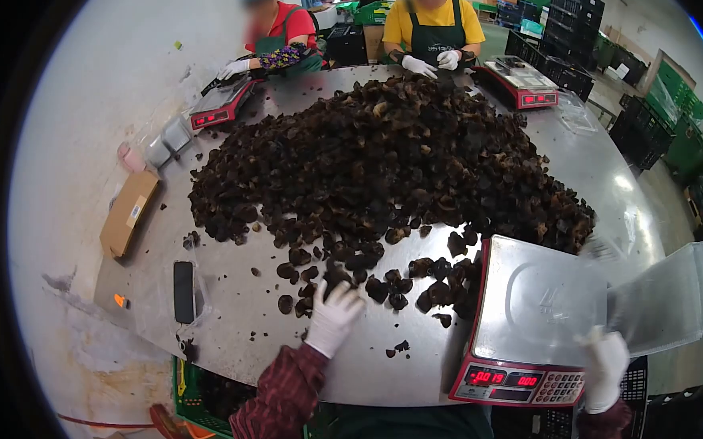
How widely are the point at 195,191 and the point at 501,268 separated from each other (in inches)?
37.34

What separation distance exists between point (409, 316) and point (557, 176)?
73.0 cm

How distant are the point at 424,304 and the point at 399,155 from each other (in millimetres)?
338

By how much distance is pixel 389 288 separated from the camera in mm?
467

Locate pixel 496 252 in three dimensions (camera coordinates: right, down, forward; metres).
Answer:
(0.252, 0.056, 0.374)

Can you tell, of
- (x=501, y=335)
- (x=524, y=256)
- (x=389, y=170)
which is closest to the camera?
(x=501, y=335)

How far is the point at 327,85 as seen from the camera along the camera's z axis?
3.294ft

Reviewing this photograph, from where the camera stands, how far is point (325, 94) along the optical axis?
1.01 metres

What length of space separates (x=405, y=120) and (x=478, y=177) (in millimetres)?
211

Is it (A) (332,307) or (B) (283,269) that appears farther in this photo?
(B) (283,269)

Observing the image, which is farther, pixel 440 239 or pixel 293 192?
pixel 293 192

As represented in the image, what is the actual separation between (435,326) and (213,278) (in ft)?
1.83

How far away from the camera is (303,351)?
0.39 metres

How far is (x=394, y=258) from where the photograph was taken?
1.705 ft

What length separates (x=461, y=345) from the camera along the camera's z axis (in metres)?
0.40

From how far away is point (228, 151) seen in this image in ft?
2.38

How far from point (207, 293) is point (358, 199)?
466mm

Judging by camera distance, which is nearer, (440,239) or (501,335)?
(501,335)

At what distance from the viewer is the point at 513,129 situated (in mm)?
637

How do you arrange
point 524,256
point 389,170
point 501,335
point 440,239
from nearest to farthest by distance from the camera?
point 501,335, point 524,256, point 440,239, point 389,170

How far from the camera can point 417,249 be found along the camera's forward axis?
521mm

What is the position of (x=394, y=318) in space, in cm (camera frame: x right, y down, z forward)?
(8.2, 19.6, 45.0)

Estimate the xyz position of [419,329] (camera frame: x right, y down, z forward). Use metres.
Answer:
(0.128, 0.215, 0.431)
